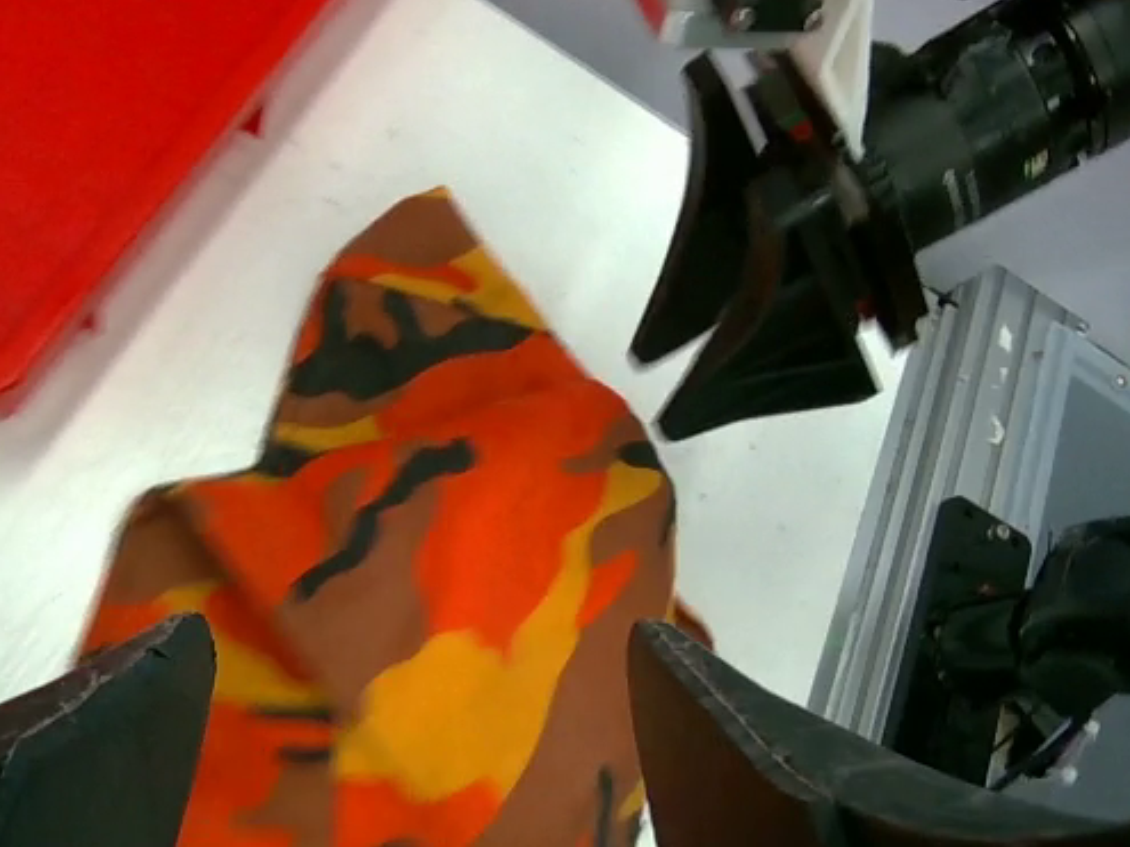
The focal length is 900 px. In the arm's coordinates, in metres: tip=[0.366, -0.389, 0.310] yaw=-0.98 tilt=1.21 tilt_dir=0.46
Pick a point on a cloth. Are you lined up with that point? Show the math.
Cloth: pixel (428, 571)
Going straight down, the gripper lands at: (255, 746)
Error right in the image ~ 0.068 m
Error up in the image ~ 0.077 m
Image right, in the arm's axes = (cos(yaw), sin(yaw)) = (cos(-0.98), sin(-0.98)) = (0.557, -0.830)
Image up, in the arm's axes = (-sin(yaw), cos(yaw)) = (0.830, 0.557)
Move = error right * image right + error up * image up = 0.068 * (0.557, -0.830) + 0.077 * (0.830, 0.557) = (0.102, -0.014) m
Goal = tip + move = (0.366, -0.389) + (0.102, -0.014) = (0.468, -0.403) m
Length of the move = sqrt(0.102**2 + (-0.014)**2) = 0.103 m
Lined up (within 0.02 m)? 0.103 >= 0.02, so no
